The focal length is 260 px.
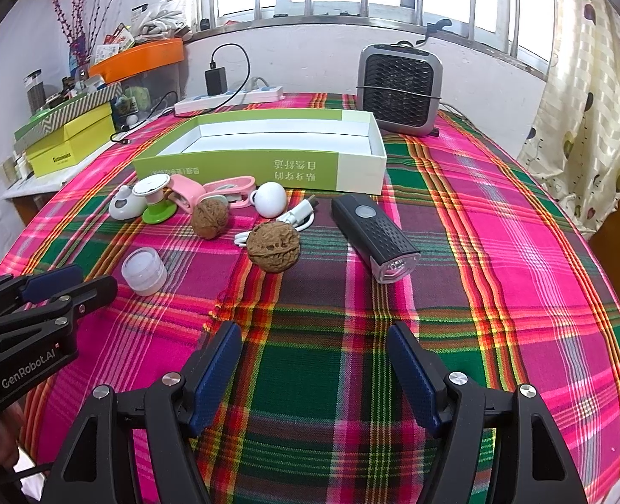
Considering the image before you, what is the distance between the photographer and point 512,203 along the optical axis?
8.45 inches

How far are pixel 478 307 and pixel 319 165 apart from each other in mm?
151

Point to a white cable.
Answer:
(291, 219)

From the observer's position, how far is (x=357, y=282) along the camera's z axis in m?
0.146

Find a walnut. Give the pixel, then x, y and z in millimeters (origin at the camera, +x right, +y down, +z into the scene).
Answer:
[274, 247], at (-19, -3, 137)

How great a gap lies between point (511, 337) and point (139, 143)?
1.759ft

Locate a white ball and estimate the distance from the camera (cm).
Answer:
[270, 200], 17.6 cm

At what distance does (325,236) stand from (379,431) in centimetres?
12.3

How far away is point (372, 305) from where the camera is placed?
0.440 feet

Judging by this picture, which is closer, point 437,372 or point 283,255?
point 437,372

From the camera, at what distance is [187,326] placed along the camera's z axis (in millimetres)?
124

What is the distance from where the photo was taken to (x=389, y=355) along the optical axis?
0.350 feet

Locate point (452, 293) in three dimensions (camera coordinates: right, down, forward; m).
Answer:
(0.085, 0.024, 0.138)

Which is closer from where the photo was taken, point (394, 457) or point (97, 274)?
point (394, 457)

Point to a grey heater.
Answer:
(401,89)

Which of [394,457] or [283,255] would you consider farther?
[283,255]

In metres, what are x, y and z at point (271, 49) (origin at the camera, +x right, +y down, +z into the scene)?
(-0.102, -0.532, 0.530)

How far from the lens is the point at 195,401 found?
6.4 cm

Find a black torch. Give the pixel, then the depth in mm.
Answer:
(376, 236), 141 mm

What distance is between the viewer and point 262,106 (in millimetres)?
454

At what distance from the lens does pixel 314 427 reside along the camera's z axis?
90 millimetres

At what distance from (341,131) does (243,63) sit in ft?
1.639
